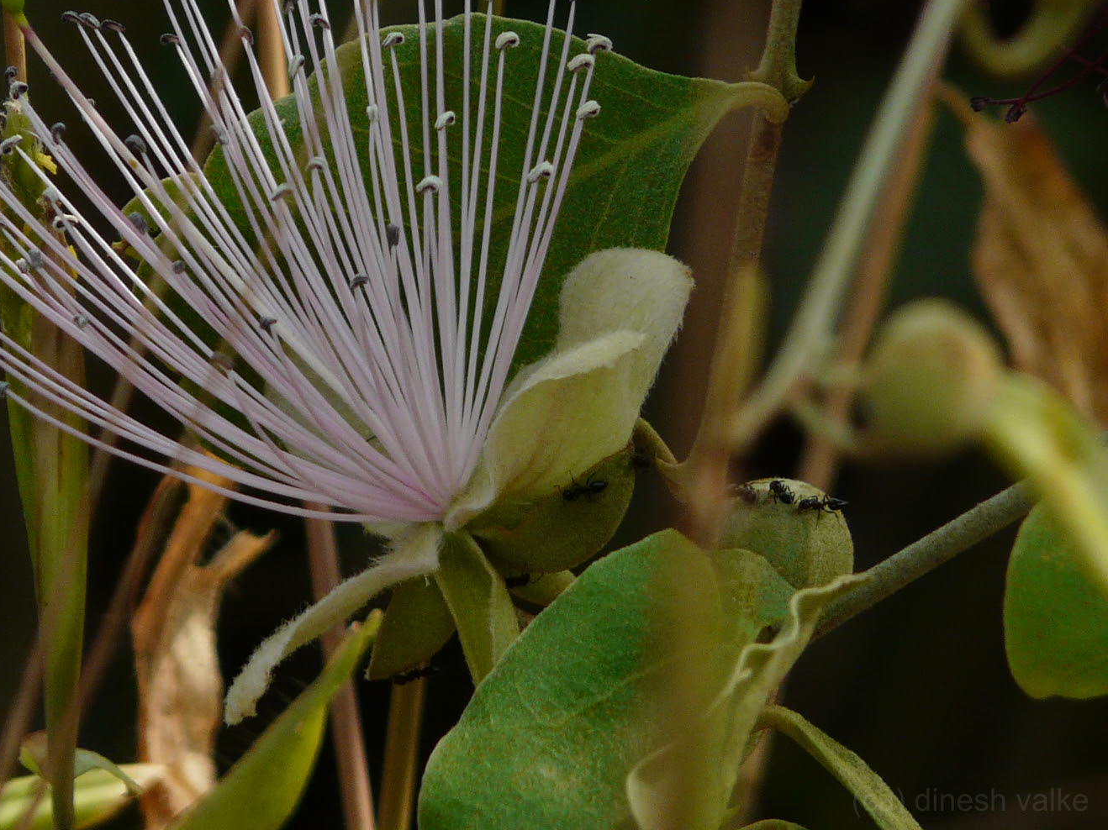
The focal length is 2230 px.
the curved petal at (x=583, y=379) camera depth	0.124 metres
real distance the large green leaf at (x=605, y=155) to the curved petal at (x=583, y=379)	0.019 metres
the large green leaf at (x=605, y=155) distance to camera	0.137 metres
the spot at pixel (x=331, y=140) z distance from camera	0.140 metres
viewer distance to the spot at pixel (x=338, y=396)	0.144 metres
